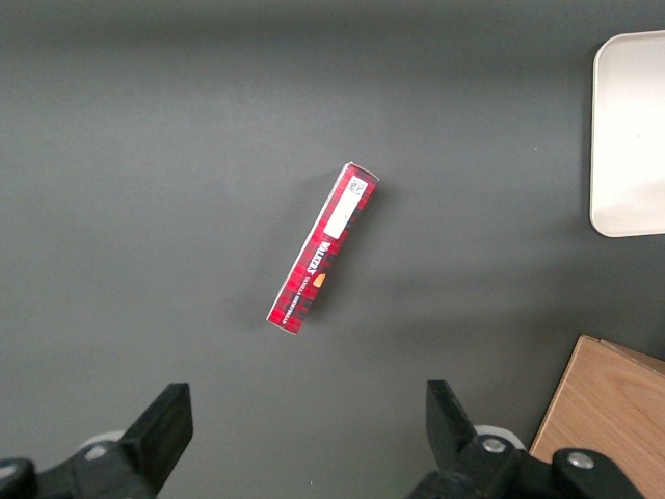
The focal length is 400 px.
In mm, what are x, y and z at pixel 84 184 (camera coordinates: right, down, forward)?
(-337, -95, 538)

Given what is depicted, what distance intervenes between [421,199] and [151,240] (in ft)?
1.225

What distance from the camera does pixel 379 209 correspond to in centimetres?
55.0

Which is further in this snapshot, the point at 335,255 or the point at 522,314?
the point at 522,314

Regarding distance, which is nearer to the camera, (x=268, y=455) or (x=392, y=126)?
(x=392, y=126)

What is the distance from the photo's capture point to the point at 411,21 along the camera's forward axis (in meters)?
0.509

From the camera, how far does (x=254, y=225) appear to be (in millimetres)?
550

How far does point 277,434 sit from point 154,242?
33.2 cm

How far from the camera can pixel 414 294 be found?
57.0 cm

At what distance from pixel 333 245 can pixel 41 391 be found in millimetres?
487

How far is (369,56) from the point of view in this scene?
1.695 ft

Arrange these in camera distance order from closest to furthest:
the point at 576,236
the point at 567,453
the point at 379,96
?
the point at 567,453
the point at 379,96
the point at 576,236

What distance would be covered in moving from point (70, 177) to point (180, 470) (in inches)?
18.46

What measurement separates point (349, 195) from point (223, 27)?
276 mm

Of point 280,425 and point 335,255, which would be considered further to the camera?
point 280,425

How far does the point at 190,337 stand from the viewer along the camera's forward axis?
57.4cm

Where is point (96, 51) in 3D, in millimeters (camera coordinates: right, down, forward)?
(-305, -259, 511)

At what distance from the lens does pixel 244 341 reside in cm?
57.6

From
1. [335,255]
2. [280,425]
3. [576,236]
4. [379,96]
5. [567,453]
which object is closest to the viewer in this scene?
[567,453]

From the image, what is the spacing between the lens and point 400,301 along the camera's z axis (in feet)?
1.876

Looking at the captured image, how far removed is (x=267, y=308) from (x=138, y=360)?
0.201 metres

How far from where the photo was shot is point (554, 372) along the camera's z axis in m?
0.593

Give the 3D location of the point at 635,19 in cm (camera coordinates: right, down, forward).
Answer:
(38.6, -30.4, 51.9)
